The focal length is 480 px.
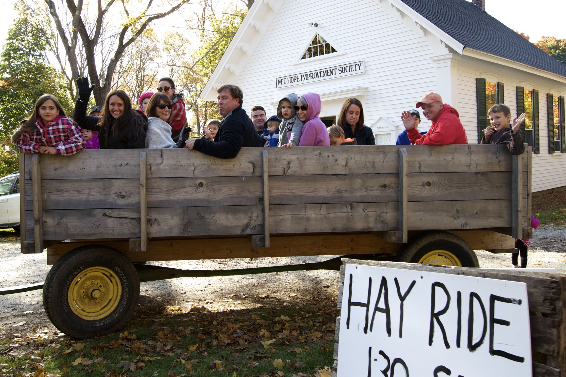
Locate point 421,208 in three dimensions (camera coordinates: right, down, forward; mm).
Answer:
(1168, 171, 4119)

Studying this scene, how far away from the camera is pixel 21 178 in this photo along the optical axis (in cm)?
356

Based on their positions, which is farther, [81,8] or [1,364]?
[81,8]

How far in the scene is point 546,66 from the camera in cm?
1821

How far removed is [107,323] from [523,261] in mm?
4740

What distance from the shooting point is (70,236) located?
3678 mm

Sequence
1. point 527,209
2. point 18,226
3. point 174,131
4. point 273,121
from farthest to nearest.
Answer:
point 18,226 → point 273,121 → point 174,131 → point 527,209

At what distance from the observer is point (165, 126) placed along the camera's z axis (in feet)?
14.7

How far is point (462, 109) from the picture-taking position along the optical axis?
43.4ft

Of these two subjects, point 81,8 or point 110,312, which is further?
point 81,8

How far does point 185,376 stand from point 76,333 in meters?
1.11

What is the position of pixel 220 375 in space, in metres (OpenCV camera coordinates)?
(-0.44, 1.32, 3.39)

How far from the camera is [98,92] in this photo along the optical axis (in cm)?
1649

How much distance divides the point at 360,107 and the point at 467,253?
7.27ft

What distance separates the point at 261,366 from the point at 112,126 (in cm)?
253

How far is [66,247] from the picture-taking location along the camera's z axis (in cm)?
405

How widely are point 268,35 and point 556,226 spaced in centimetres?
1054

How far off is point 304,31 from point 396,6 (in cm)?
349

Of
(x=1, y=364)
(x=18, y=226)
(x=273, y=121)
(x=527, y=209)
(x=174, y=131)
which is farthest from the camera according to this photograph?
(x=18, y=226)

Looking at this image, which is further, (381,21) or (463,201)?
(381,21)

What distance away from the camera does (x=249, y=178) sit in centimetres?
388

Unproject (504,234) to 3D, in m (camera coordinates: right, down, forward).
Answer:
(2.08, 0.43, 4.62)

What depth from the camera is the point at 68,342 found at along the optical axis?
4.04 metres
